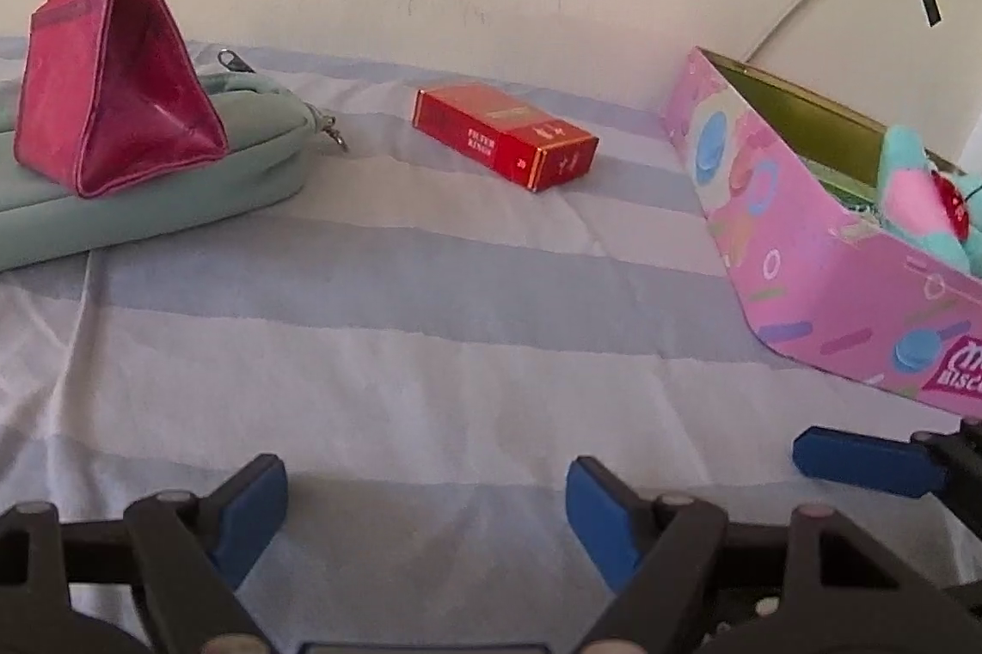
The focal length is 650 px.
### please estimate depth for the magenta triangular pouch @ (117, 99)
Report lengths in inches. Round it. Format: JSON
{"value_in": 7}

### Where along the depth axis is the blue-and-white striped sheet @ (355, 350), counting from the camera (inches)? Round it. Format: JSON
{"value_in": 8}

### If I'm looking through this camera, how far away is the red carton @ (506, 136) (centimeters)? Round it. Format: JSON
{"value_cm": 31}

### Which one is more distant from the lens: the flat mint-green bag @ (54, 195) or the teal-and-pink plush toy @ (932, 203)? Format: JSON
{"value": "teal-and-pink plush toy"}

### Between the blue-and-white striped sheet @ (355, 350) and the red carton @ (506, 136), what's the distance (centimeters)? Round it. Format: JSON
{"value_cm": 16}

